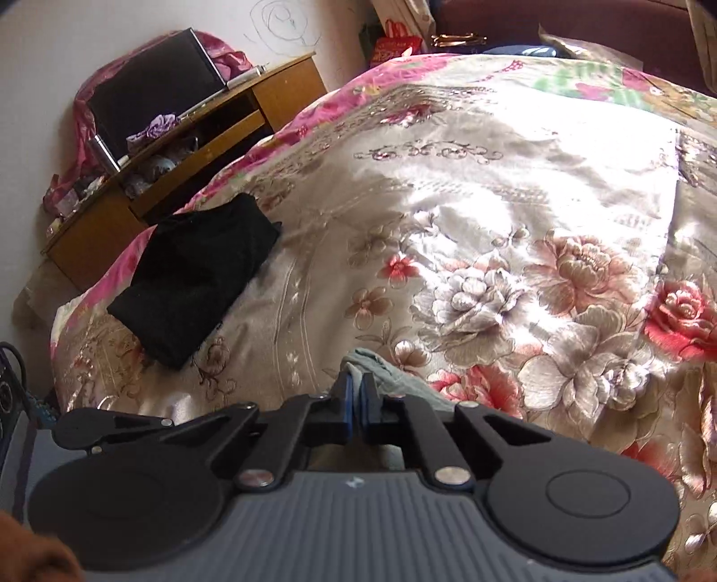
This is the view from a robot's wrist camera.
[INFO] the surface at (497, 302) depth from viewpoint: 0.260 meters
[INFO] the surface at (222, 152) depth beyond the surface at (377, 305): 0.836 meters
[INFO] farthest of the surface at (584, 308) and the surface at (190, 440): the surface at (584, 308)
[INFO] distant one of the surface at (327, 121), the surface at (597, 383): the surface at (327, 121)
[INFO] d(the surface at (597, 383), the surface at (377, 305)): 0.191 meters
